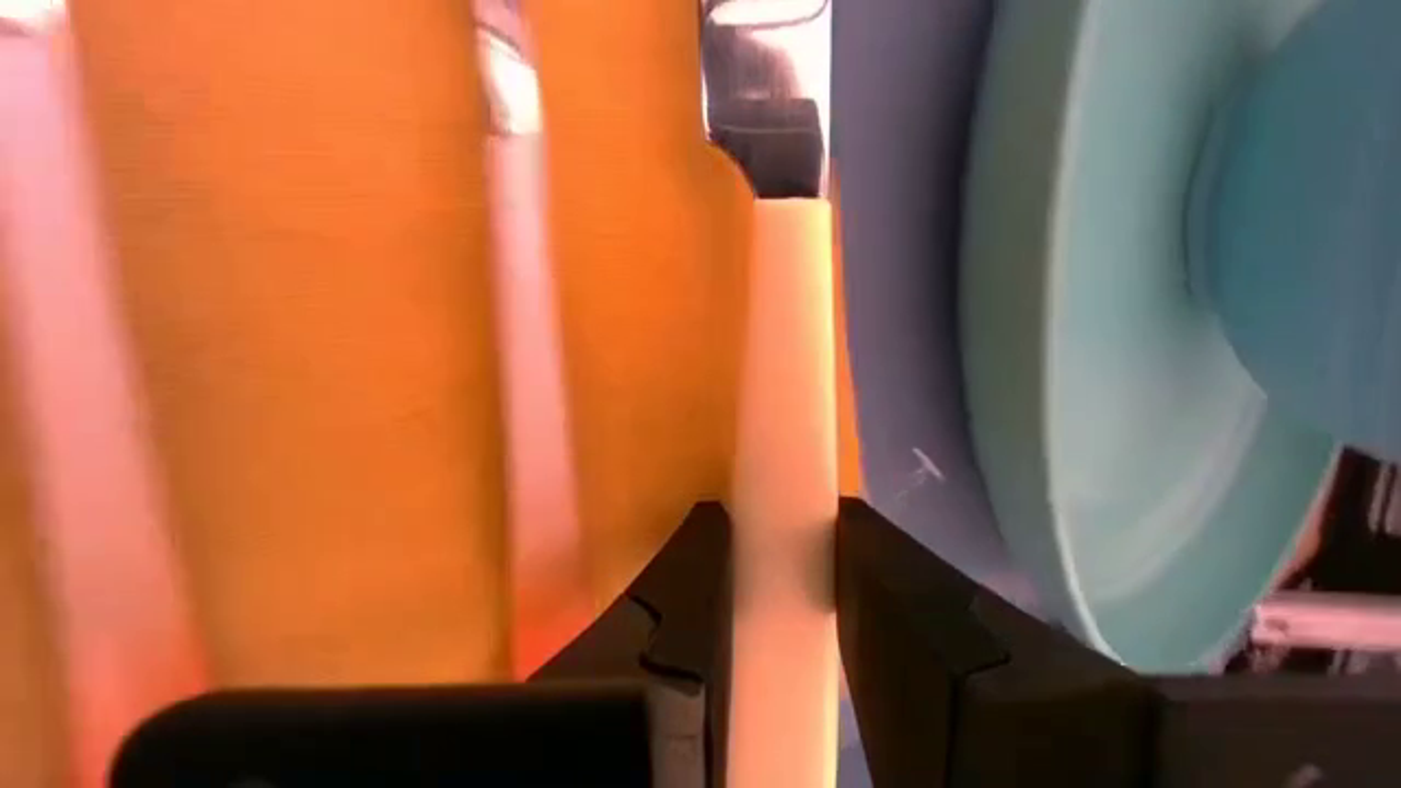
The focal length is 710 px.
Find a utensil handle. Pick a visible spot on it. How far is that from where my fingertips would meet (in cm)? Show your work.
Where the fingertips would meet: at (772, 524), depth ≈ 11.0 cm
Utensil handle: at (784, 449), depth ≈ 10.0 cm
Ahead = object depth − fingertip depth = 10.0 − 11.0 = -1.0 cm
Right of the fingertips ≈ 0.1 cm
Down from the fingertips ≈ -1.2 cm
Distance = √(ahead² + right² + down²) = √((-1.0)² + 0.1² + (-1.2)²) = 1.6 cm
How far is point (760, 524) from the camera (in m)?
0.101
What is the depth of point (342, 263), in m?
0.083
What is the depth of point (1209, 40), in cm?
19.0
